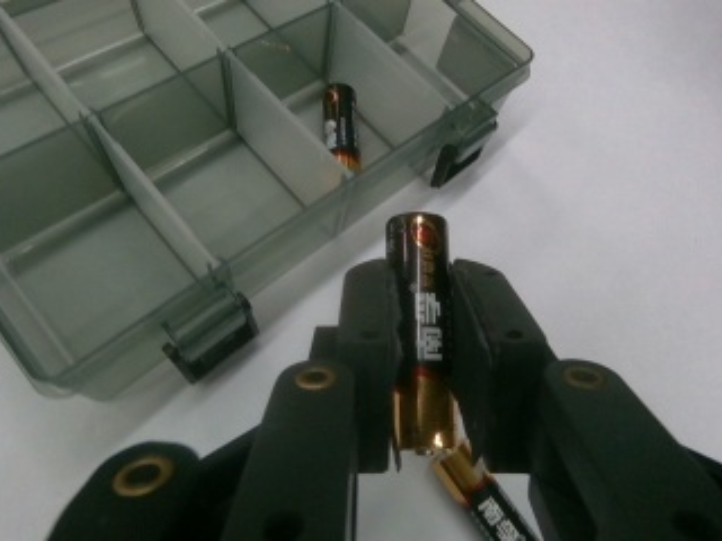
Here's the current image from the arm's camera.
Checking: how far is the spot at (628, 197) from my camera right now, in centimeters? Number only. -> 22.3
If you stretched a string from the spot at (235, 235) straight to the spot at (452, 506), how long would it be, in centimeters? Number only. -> 12.0
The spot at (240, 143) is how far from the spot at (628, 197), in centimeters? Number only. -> 17.5
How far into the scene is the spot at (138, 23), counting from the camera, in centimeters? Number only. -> 20.8
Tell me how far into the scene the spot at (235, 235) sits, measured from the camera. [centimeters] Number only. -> 18.2
